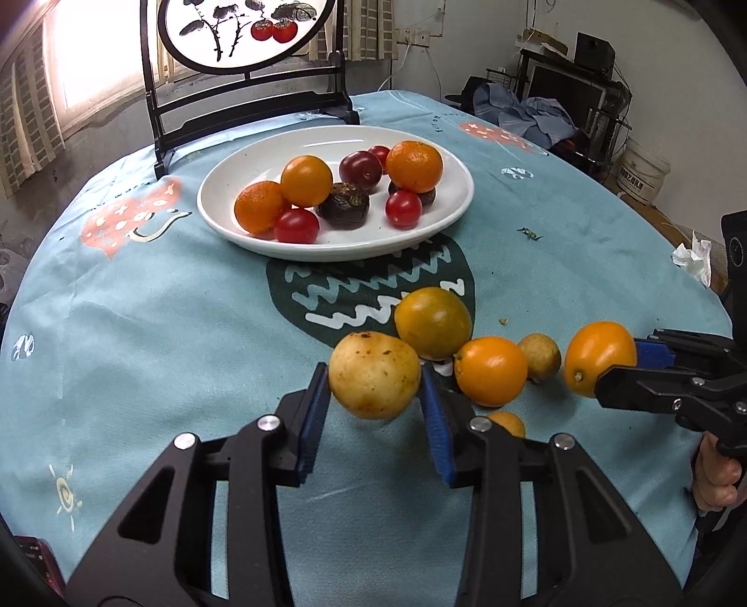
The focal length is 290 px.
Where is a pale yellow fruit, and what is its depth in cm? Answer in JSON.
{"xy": [374, 375], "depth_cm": 10.4}
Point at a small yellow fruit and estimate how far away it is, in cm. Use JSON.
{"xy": [539, 357], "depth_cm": 13.4}
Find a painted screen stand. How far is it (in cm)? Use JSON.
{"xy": [247, 108], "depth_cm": 38.7}
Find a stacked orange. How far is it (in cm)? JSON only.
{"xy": [415, 167], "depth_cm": 19.9}
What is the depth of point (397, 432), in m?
0.13
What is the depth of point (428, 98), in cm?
60.7
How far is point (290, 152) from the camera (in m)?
0.31
